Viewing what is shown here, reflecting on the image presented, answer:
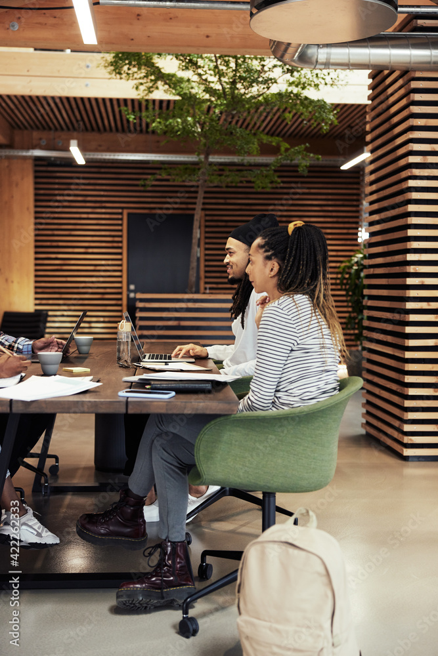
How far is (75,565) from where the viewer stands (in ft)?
8.81

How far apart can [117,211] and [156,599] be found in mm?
9082

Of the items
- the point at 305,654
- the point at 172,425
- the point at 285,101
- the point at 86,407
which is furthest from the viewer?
the point at 285,101

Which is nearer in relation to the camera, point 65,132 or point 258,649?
point 258,649

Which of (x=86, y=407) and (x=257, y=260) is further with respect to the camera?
(x=257, y=260)

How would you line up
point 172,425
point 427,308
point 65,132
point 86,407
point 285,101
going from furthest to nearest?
point 65,132
point 285,101
point 427,308
point 172,425
point 86,407

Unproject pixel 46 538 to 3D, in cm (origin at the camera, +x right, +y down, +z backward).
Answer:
(-80, 98, -284)

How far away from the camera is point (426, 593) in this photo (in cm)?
253

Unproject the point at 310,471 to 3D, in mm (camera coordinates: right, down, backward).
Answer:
(312, 493, -2088)

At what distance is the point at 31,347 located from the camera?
327 centimetres

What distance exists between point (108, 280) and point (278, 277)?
861 cm

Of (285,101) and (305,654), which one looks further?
(285,101)

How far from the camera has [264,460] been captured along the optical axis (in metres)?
2.06

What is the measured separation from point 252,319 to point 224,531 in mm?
1107

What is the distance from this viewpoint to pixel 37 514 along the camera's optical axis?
329cm

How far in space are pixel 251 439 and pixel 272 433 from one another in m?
0.07

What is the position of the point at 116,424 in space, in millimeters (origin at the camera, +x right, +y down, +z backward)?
(-645, 610, -3840)

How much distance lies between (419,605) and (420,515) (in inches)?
41.5

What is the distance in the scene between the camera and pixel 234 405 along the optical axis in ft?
6.43

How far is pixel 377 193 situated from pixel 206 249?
223 inches

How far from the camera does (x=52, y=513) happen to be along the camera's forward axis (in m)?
3.33

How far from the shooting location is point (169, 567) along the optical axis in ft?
7.39

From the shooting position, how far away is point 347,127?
9.93 meters
